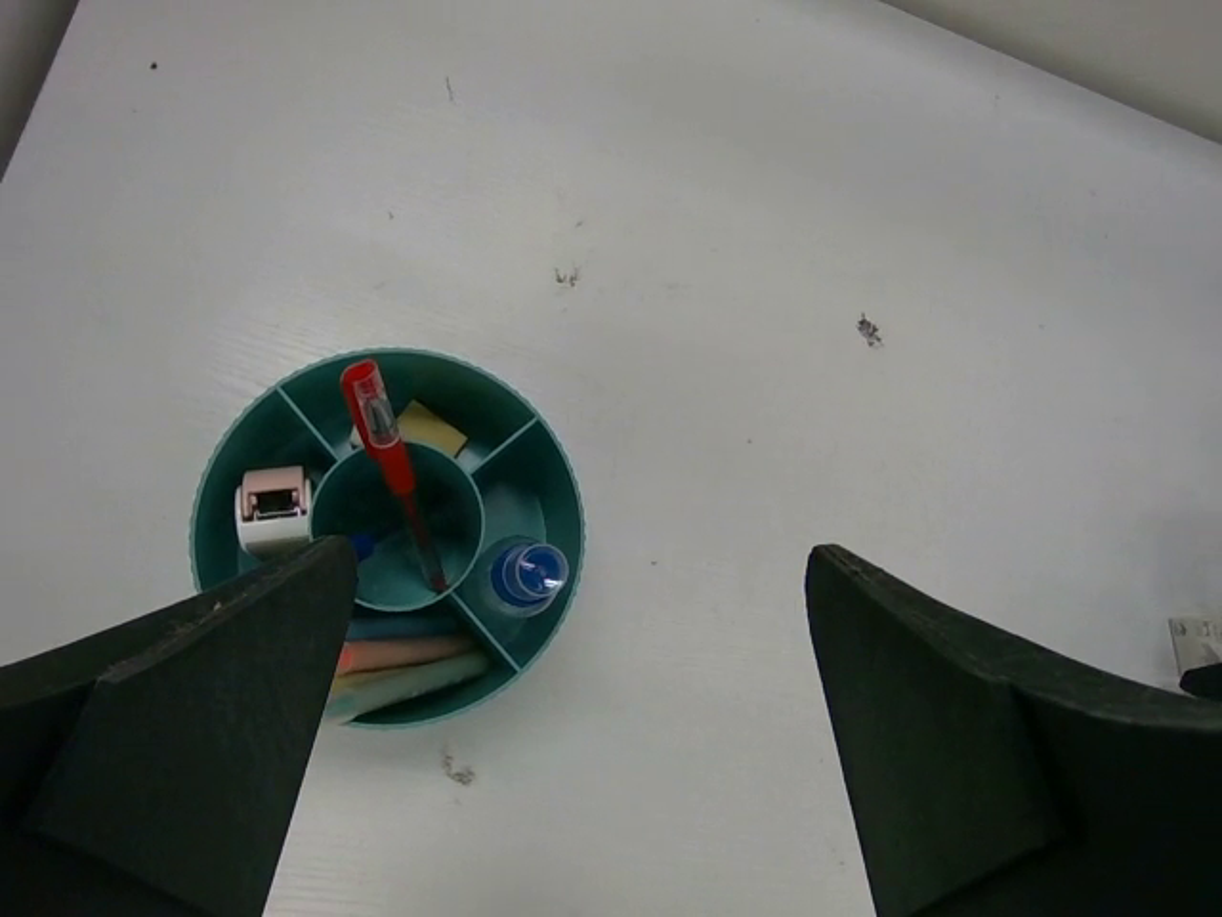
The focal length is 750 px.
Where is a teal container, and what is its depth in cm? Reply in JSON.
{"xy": [510, 486], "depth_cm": 36.2}
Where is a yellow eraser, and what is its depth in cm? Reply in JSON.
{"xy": [422, 425], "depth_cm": 35.3}
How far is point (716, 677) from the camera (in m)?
0.408
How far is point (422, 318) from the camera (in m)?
0.405
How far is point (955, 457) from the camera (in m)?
0.476
